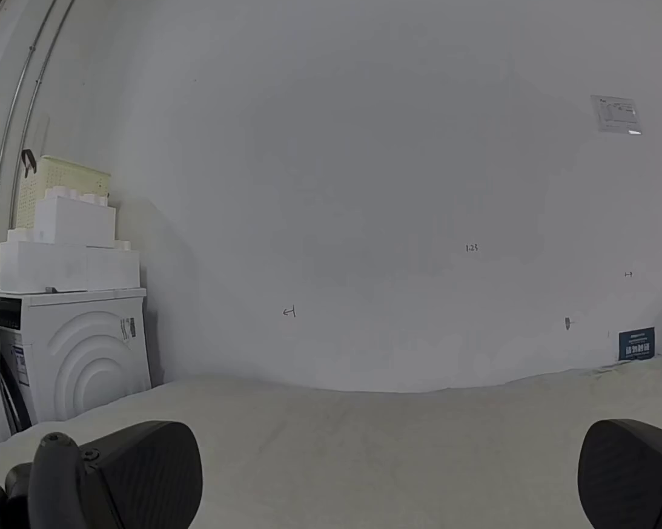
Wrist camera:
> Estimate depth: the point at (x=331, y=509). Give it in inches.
Somewhere near 18.2 in.
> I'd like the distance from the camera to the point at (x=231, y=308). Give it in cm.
129.4 cm or so.
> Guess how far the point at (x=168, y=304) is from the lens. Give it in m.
Looks like 1.373 m.
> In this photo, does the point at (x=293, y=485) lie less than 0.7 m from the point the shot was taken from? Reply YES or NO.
YES
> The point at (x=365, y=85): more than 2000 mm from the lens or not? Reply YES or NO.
NO
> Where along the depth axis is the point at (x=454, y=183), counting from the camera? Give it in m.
It's roughly 1.096 m from the lens.
